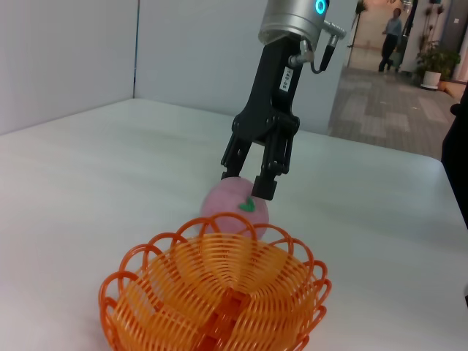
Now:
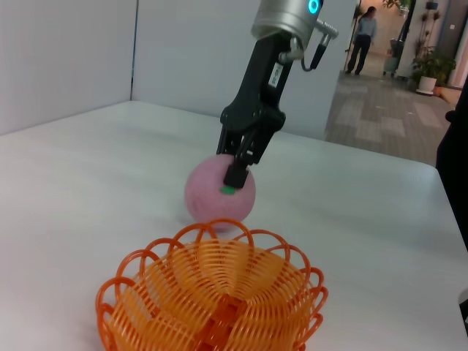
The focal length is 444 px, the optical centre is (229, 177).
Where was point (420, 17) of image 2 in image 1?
[424, 12]
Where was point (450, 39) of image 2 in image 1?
[454, 33]
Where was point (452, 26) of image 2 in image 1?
[456, 20]
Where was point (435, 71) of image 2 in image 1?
[439, 65]
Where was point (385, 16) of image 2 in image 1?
[388, 11]
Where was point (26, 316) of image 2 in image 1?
[31, 312]
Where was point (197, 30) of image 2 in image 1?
[198, 26]
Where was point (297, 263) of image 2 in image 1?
[301, 256]
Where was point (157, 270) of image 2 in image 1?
[160, 265]
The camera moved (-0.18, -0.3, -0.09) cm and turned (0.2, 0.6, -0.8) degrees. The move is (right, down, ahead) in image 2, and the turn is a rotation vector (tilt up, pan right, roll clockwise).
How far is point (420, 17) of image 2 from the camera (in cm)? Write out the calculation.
Match in image 1: (424, 12)
Lens distortion: small
Corrected for the turn = (424, 12) rotated by (-0.2, -0.6, 0.8) degrees = (420, 17)
Parallax in x = 420 - 420 = 0 px, too small to triangulate
Depth by eye: about 470.1 cm
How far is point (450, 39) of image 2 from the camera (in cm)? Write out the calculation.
Match in image 1: (454, 33)
Lens distortion: small
Corrected for the turn = (454, 33) rotated by (-0.2, -0.6, 0.8) degrees = (450, 39)
Parallax in x = 450 - 450 = 0 px, too small to triangulate
Depth by eye: about 472.9 cm
